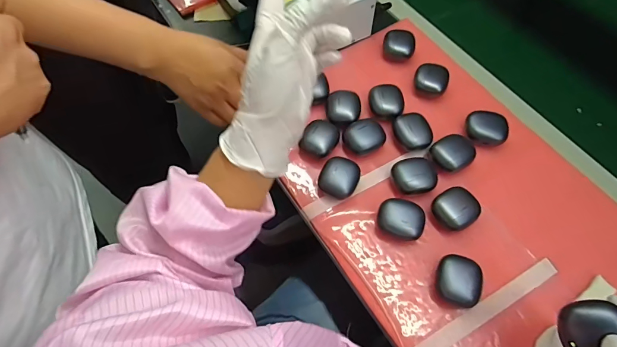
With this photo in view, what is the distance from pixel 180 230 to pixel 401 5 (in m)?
0.585

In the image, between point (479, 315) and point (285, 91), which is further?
point (479, 315)

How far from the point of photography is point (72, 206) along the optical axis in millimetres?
442

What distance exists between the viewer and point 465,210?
449 mm

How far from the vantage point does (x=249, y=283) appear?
3.484 ft

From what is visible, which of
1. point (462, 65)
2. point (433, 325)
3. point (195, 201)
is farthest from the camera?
point (462, 65)

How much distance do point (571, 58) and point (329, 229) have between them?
711 millimetres

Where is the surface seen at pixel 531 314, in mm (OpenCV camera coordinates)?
(253, 160, 405)

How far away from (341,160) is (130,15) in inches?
11.72

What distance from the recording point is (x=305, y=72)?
1.031ft

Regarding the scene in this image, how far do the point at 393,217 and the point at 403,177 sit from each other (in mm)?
58

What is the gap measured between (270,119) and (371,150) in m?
0.264

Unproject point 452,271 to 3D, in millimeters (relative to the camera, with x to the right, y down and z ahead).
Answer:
(167, 113, 413)

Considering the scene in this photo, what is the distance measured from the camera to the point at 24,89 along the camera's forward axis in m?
0.261

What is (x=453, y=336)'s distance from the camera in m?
0.402

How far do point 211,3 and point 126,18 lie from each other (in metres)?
0.308

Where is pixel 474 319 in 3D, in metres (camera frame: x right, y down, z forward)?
(0.192, 0.169, 0.414)

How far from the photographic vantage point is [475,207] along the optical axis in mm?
450

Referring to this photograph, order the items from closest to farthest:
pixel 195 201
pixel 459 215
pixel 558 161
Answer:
pixel 195 201 → pixel 459 215 → pixel 558 161

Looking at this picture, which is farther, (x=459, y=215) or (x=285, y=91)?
(x=459, y=215)

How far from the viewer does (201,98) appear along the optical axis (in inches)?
16.93

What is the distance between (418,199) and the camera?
18.31 inches

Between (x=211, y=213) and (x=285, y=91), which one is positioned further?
(x=211, y=213)
